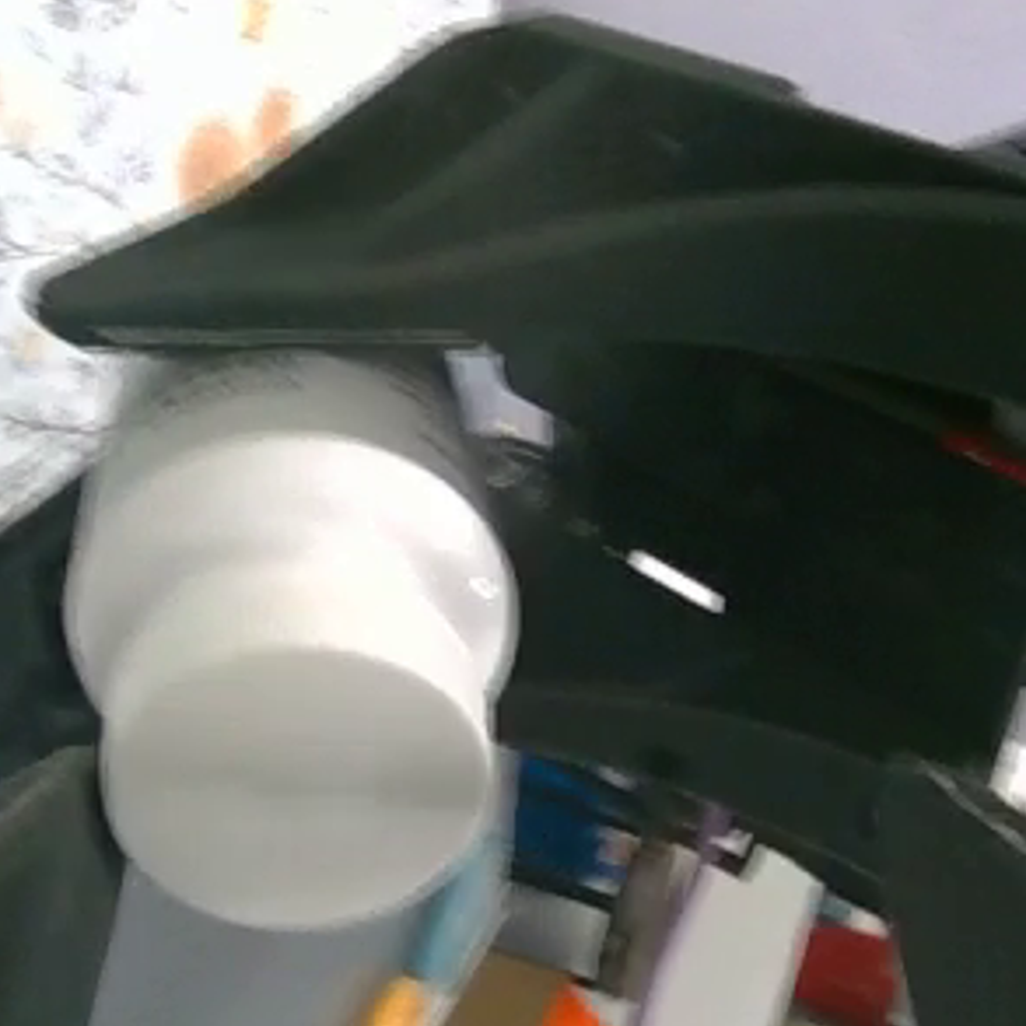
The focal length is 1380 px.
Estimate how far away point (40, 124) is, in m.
0.36
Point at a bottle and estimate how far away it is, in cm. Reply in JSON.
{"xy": [288, 572], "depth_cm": 13.5}
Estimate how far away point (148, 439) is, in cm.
15.3
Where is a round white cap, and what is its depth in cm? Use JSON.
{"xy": [299, 754], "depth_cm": 13.5}
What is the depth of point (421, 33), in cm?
54.5
